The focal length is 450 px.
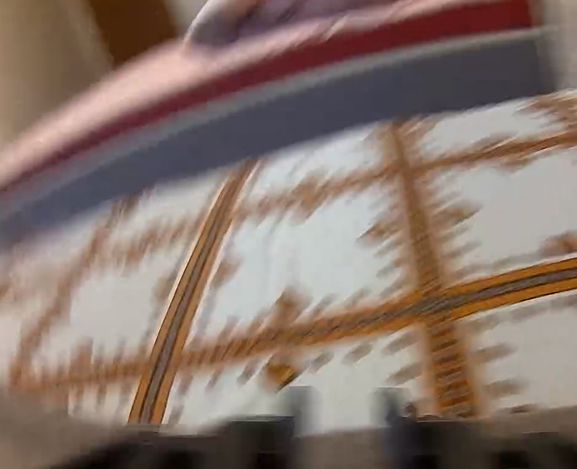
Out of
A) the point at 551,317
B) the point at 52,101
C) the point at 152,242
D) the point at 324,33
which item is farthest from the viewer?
the point at 52,101

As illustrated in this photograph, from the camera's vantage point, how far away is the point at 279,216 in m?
0.423

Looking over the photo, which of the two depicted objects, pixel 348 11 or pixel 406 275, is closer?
pixel 406 275

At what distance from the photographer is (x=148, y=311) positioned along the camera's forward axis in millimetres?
372

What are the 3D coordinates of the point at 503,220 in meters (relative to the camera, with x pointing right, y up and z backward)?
(0.154, 0.013, -0.305)

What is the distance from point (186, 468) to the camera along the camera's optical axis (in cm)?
7.9

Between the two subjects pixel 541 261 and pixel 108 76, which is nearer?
pixel 541 261

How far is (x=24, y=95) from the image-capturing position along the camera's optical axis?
3.102 metres

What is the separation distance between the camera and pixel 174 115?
1.156 metres

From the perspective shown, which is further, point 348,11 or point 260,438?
point 348,11

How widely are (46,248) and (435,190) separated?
552 mm

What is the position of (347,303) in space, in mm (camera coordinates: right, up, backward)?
(38, -45, -293)

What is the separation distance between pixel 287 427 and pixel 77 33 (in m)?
4.766

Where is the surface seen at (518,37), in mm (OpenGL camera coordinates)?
(522, 485, -912)

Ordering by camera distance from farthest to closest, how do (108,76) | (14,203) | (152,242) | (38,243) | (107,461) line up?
(108,76), (14,203), (38,243), (152,242), (107,461)

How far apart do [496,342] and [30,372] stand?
39.0 cm

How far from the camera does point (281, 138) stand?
1.108 m

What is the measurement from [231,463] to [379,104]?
104.7 centimetres

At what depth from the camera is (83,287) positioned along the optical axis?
460 millimetres

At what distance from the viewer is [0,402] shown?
0.310 m

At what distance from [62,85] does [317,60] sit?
3.412 m

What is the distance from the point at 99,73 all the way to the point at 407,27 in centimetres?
400.6

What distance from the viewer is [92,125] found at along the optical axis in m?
1.202
